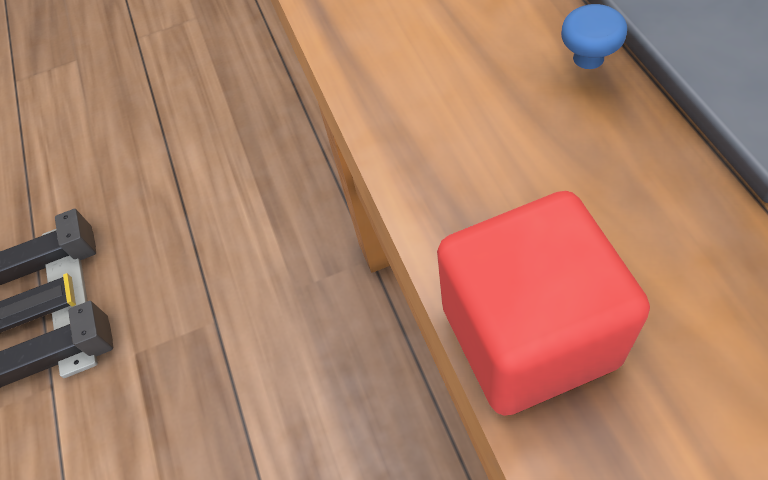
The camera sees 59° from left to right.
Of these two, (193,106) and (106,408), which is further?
(193,106)

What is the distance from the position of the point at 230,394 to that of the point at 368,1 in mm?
827

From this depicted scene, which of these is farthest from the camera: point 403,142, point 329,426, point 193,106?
point 193,106

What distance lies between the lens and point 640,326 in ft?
0.65

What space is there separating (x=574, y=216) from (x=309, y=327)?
91.7 centimetres

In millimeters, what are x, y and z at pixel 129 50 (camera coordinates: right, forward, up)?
(-564, 1494, 420)

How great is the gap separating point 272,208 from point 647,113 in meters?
0.99

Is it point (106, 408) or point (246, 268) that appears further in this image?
point (246, 268)

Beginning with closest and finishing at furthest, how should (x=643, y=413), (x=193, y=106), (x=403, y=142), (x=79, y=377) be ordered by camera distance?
(x=643, y=413), (x=403, y=142), (x=79, y=377), (x=193, y=106)

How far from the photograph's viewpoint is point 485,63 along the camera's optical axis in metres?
0.31

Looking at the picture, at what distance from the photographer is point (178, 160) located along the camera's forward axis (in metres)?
1.31

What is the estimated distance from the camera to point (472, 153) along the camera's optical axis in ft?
0.94

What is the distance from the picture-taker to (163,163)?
1.31 meters

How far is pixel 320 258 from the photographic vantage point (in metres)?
1.16

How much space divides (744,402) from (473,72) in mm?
177

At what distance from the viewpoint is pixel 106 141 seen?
136.0cm

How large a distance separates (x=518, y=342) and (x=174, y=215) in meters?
1.14

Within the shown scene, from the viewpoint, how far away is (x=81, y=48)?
59.67 inches

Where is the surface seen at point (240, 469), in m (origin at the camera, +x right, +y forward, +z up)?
(-0.211, 0.990, -0.337)

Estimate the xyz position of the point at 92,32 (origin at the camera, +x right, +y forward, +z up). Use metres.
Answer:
(-0.666, 1.540, 0.474)

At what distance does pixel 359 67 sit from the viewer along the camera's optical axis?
0.32 meters

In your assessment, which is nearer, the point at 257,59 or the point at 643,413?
the point at 643,413

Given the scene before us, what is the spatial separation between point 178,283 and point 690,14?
1013 mm
